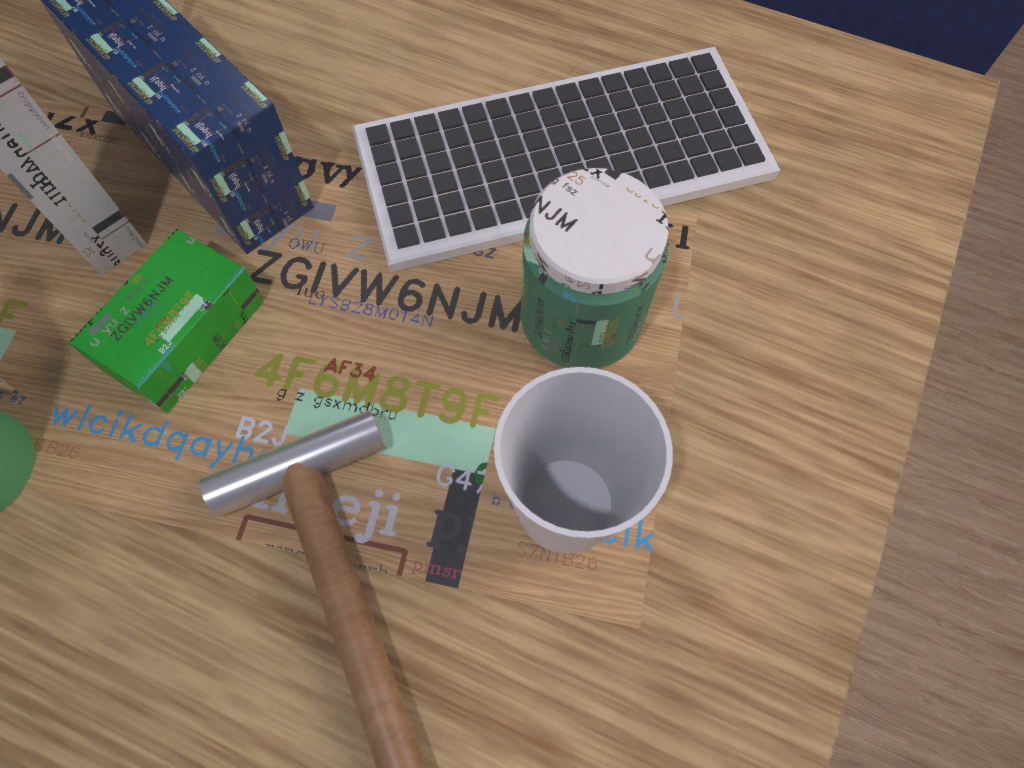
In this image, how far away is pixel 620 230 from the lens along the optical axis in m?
0.42

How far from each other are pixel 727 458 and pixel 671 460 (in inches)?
5.38

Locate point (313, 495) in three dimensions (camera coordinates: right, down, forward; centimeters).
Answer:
(-11.9, 6.7, 45.1)

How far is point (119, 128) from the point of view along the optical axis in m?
0.59

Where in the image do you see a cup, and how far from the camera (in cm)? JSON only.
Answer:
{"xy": [581, 457], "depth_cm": 47.4}

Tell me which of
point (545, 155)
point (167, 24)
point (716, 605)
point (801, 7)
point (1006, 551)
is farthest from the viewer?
point (1006, 551)

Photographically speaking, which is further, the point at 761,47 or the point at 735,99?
the point at 761,47

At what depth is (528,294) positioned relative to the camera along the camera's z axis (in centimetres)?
46.1

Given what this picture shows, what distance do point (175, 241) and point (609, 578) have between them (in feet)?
1.17

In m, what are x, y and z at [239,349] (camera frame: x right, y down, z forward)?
(-0.187, -0.024, 0.516)

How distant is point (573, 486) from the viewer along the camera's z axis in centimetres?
47.5

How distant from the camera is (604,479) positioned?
1.557 feet

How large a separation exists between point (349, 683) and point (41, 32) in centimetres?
59.5

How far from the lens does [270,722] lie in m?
0.43

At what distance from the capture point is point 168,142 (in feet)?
1.56

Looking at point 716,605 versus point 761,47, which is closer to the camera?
point 716,605

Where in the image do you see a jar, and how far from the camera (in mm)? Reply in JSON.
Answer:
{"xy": [591, 266], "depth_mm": 410}

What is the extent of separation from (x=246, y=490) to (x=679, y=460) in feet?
0.89

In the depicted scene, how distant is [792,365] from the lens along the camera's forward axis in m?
0.52
